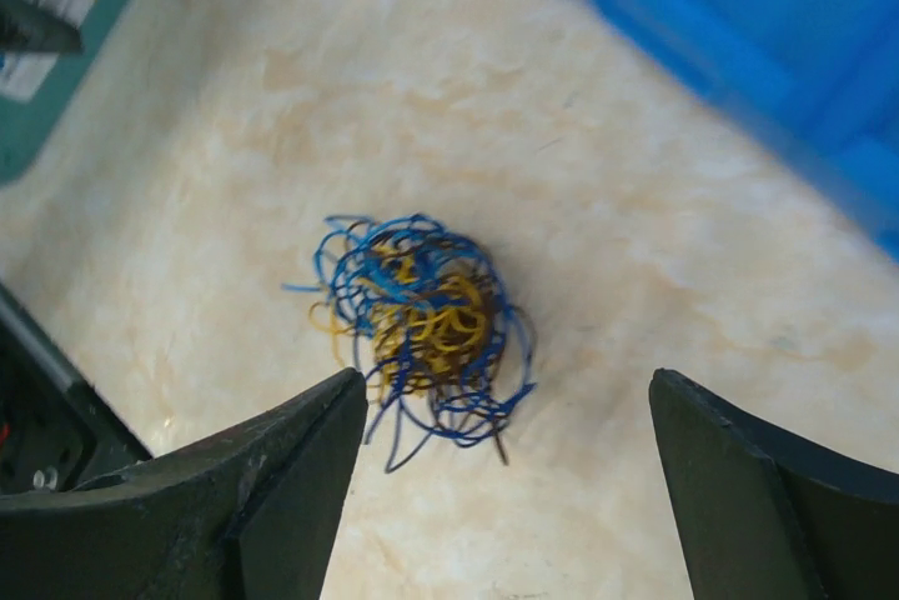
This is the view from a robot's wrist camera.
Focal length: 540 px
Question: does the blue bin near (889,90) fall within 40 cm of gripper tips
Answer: yes

